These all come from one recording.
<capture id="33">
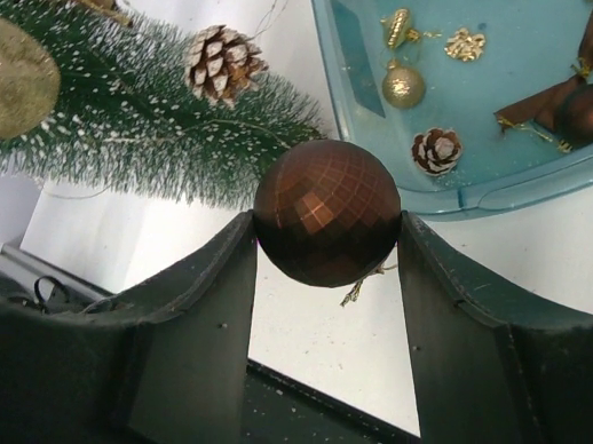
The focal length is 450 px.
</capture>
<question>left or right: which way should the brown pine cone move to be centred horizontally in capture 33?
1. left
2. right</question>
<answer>1.</answer>
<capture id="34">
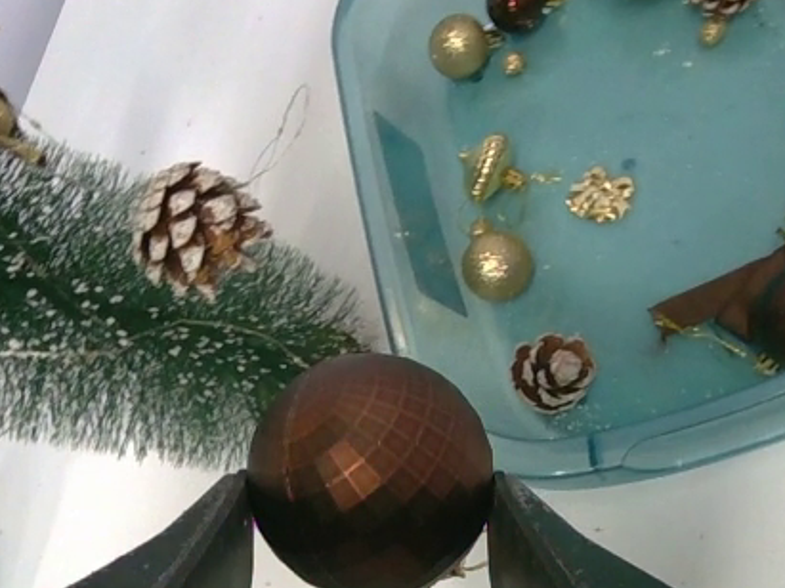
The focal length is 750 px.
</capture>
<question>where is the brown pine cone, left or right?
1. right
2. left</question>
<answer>1.</answer>
